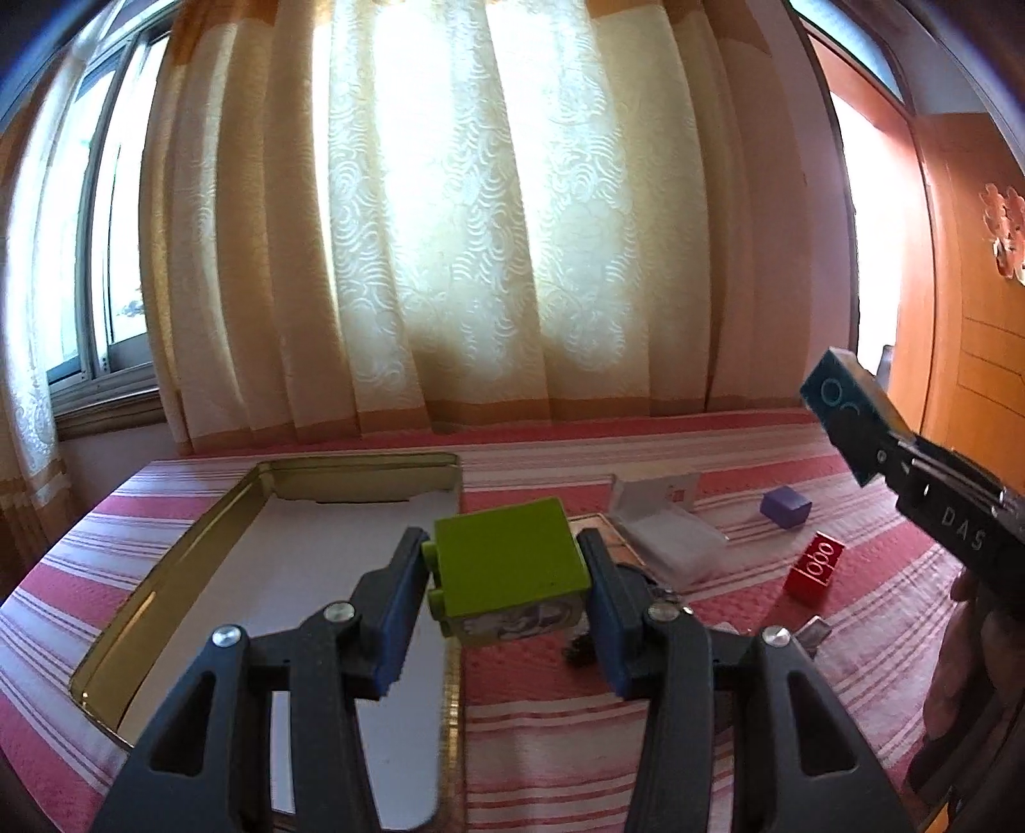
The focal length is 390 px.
Prompt: Which direction, right or left as seen by the camera, moves the lime green toy block at x=508, y=564 horizontally farther from the small purple cube at x=785, y=505?
Response: Left.

Prompt: If I tell a helper to swap the red brick at x=815, y=567 with the lime green toy block at x=508, y=564, in which direction would they carry the lime green toy block at x=508, y=564 across the image, right or left?
Response: Right.

Prompt: If a hook dragged the small purple cube at x=785, y=505 horizontally until it reached the nearer side edge of the picture, would it move right or left?
Response: Right.

Prompt: Which direction should the lime green toy block at x=508, y=564 be pushed, away from the camera or toward the camera, so it ends up the same distance from the lens as the small purple cube at x=785, y=505?
Response: Away from the camera.

Prompt: Towing the red brick at x=815, y=567 and the lime green toy block at x=508, y=564 away from the lens together, is the red brick at x=815, y=567 the trailing one?
Response: No.

